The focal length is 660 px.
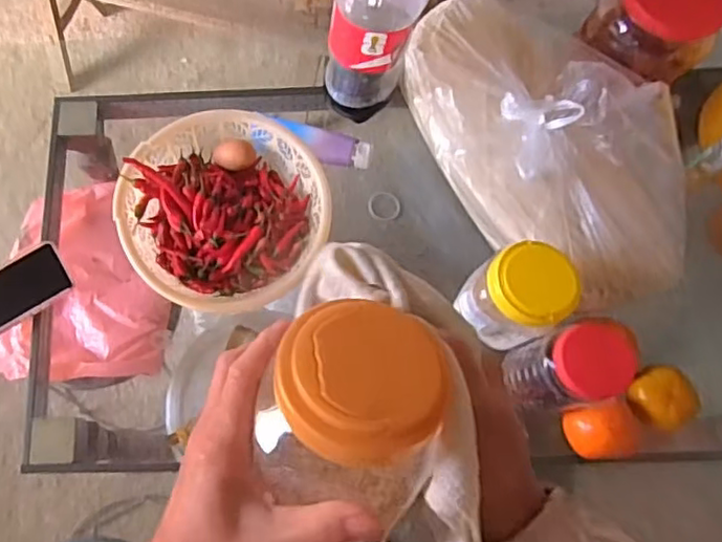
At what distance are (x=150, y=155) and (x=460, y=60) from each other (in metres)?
0.420

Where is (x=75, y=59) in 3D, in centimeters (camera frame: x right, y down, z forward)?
(-72.4, -53.9, 151.8)

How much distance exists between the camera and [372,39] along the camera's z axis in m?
0.730

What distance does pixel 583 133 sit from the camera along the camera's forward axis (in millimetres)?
836

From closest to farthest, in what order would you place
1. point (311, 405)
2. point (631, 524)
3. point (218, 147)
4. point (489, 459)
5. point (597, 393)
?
point (311, 405)
point (489, 459)
point (597, 393)
point (218, 147)
point (631, 524)

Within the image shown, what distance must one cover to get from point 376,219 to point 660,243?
797mm

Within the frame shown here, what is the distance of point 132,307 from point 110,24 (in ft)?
3.197

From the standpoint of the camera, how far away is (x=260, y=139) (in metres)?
0.843

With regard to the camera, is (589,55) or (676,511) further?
(676,511)

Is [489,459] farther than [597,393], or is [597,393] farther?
[597,393]

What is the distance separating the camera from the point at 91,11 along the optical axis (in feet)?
5.091

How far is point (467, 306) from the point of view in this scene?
0.822 m

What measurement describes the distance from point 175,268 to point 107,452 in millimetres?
307

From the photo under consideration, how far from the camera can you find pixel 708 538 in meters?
1.481

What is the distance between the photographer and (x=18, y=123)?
1.447m

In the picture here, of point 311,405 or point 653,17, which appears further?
point 653,17

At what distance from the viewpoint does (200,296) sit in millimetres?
793

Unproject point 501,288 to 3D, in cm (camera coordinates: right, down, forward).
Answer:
(13.8, 1.5, 74.0)

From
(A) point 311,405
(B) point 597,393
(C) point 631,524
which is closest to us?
(A) point 311,405

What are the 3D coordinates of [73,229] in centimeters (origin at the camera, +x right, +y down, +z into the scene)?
(-46.3, -6.6, 98.4)

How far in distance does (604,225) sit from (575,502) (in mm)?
779

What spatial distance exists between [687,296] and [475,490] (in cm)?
125.4

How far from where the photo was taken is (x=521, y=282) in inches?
29.12
